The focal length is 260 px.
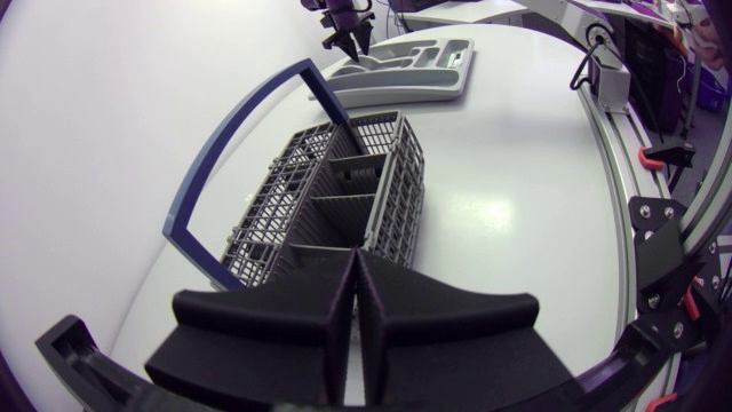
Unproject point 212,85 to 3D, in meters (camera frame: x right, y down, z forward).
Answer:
(-0.444, -0.315, 0.675)

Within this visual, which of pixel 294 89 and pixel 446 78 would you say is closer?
pixel 446 78

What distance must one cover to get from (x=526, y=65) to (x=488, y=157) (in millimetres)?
310

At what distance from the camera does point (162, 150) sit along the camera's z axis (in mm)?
566

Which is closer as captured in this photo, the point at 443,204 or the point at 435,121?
the point at 443,204

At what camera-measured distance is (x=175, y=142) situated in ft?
1.962

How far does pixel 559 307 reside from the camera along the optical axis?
0.165 metres

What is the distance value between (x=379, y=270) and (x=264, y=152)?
60.9 centimetres

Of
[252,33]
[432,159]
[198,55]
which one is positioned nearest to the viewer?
[432,159]

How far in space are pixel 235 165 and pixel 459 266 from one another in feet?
2.036

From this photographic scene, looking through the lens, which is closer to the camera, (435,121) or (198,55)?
(435,121)

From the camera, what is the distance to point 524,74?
41.0cm

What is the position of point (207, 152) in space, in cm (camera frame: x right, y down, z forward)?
(-9.0, -2.1, 14.0)

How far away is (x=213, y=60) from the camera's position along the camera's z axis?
0.661 metres

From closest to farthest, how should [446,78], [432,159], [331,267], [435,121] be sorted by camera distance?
[331,267] < [432,159] < [435,121] < [446,78]

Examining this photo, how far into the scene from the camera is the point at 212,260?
0.135m

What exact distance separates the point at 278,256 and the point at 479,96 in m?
0.431

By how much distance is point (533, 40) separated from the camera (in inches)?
19.28

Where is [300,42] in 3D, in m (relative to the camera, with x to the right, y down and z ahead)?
(-0.231, -0.606, 0.958)

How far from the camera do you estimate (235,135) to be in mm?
760

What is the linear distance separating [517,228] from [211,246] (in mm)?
520

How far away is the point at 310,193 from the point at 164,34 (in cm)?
73.3

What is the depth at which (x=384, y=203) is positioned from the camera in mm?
196
